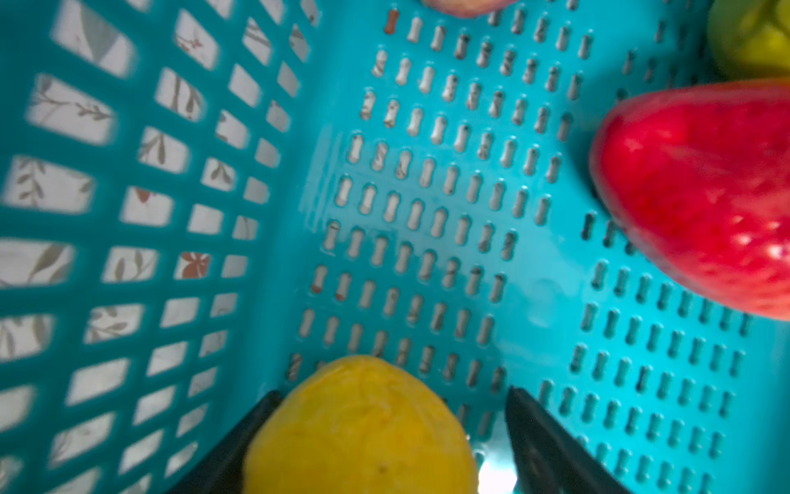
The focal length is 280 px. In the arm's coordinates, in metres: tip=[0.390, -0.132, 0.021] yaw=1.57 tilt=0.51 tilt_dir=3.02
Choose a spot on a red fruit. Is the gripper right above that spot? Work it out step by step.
Red fruit: at (700, 192)
Spot straight below the gripper: (391, 397)
Gap right in the image ~ 0.080 m
Gap up in the image ~ 0.063 m
Image right, in the arm's axes = (cos(yaw), sin(yaw)) = (cos(1.57), sin(1.57)) = (0.001, 1.000)
Image up, in the arm's axes = (-sin(yaw), cos(yaw)) = (-1.000, 0.001)
Move = gap right * image right + gap up * image up = 0.080 * (0.001, 1.000) + 0.063 * (-1.000, 0.001) = (-0.063, 0.080) m
Goal = tip + move = (0.390, -0.132) + (-0.063, 0.080) = (0.327, -0.052) m
Distance to move = sqrt((-0.063)**2 + 0.080**2) = 0.102 m
Lined up (within 0.02 m)? 0.102 >= 0.02, so no
